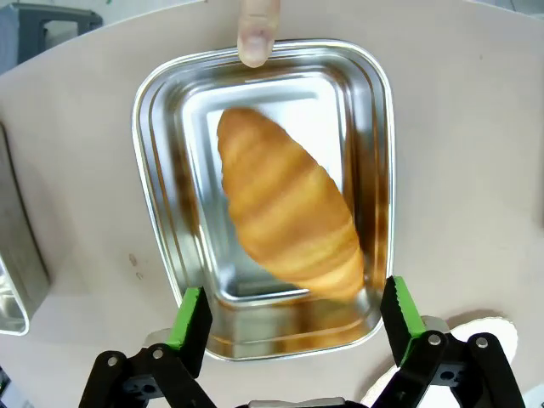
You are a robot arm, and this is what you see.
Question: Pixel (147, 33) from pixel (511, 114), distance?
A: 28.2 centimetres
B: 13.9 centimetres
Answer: A

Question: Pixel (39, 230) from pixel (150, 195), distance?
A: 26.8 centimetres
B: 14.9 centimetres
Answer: B

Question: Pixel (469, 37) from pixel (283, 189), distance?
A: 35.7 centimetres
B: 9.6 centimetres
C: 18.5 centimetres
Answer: C

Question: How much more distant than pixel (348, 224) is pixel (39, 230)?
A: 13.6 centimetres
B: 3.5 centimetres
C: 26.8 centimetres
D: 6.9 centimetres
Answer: B

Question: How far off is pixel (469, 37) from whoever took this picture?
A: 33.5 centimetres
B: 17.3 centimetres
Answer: B

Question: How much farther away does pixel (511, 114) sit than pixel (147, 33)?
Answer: 3.0 centimetres.

